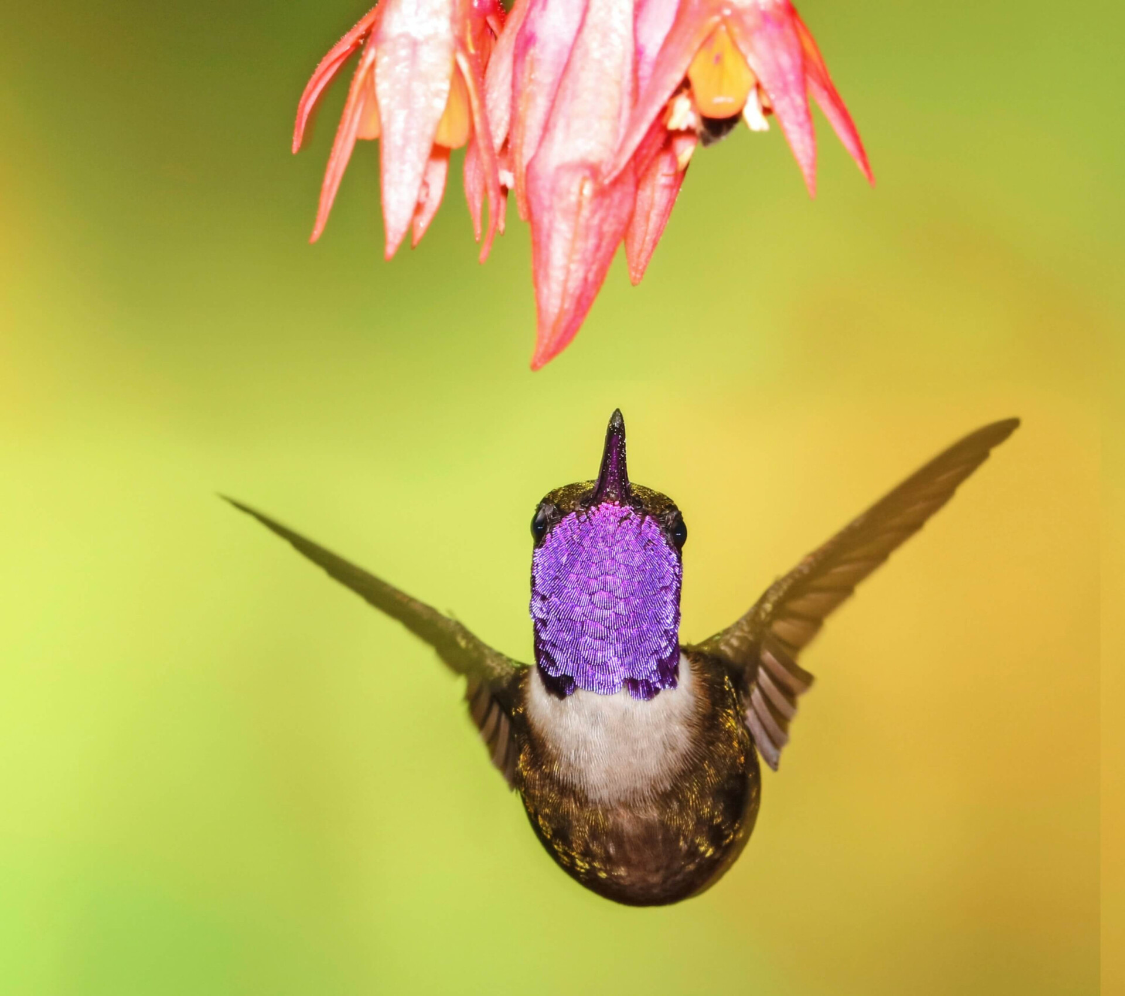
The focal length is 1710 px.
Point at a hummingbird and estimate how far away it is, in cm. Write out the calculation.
Position in the image: (631, 680)
Endpoints: (496, 764), (1013, 427)
Size in pixels = √((1013 − 496)² + (764 − 427)²) = 617 px
True size ≈ 5.4 cm
Distance = focal length × true size ÷ size in pixels = 1710 × 5.4 ÷ 617 = 15.0 cm
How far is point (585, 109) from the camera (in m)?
0.105
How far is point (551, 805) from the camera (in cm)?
15.1
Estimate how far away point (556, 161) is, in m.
0.104
